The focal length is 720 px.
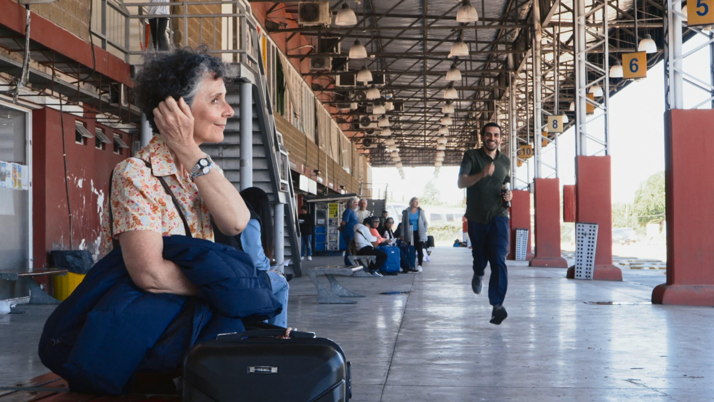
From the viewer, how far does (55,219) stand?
9.84 metres

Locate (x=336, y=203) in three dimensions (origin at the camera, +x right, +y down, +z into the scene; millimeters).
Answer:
(-850, 87, 29297)

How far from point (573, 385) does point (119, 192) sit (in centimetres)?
274

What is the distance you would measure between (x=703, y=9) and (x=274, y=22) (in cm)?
1472

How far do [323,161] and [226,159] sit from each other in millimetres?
20864

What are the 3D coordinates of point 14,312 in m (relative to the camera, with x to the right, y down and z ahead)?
(-3.91, 1.28, 8.24)

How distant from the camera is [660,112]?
9633 millimetres

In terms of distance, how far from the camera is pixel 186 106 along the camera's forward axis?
2.40 metres

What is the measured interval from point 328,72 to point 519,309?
19.9 meters

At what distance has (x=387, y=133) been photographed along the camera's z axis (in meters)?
38.1

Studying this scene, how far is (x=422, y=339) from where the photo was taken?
5828 mm

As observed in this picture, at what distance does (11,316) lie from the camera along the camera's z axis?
802cm

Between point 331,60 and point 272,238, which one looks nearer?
point 272,238

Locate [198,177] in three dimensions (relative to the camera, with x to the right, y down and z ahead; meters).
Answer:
(-0.50, -0.08, 2.28)

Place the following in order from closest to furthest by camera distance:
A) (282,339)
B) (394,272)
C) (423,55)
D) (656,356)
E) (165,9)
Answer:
(282,339) → (656,356) → (165,9) → (394,272) → (423,55)

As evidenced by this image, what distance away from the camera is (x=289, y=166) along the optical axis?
43.1ft

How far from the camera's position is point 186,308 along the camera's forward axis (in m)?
2.29

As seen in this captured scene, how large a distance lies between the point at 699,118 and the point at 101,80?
7455mm

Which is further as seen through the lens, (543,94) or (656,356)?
(543,94)

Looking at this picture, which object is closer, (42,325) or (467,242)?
(42,325)

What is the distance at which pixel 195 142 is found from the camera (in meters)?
2.54

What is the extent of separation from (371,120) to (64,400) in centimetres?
3832

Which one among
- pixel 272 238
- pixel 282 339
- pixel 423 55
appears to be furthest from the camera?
pixel 423 55
